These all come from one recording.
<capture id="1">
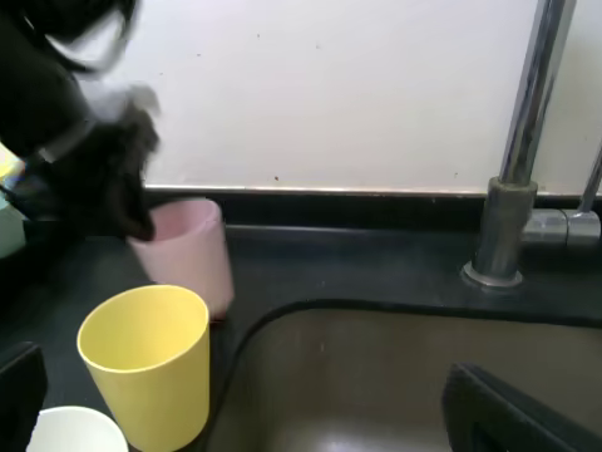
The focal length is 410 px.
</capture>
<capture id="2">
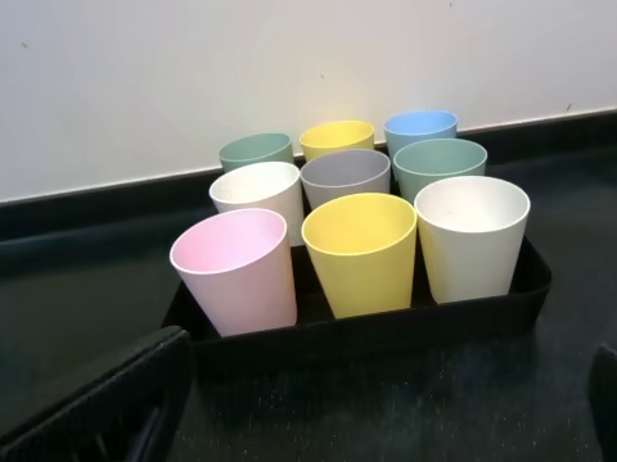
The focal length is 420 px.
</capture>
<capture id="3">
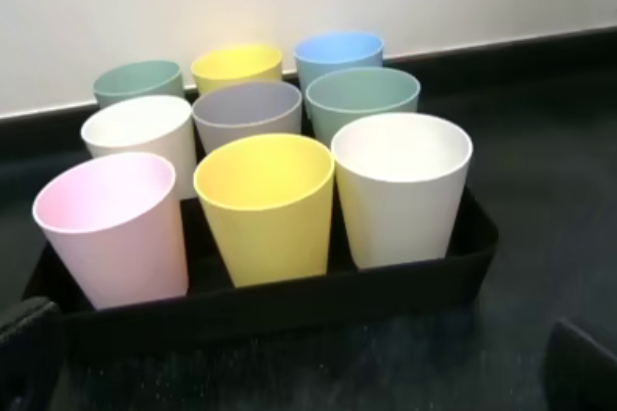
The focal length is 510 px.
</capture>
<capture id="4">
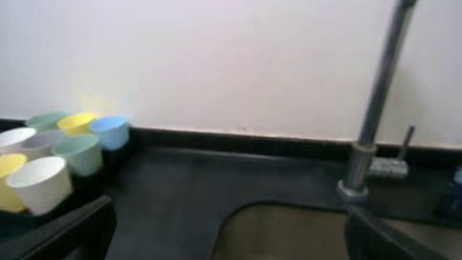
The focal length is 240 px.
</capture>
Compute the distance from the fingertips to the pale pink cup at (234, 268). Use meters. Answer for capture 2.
0.162 meters
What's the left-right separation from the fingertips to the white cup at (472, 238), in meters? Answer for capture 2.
0.050 meters to the right
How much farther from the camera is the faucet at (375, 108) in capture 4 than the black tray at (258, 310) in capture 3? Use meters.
0.091 meters
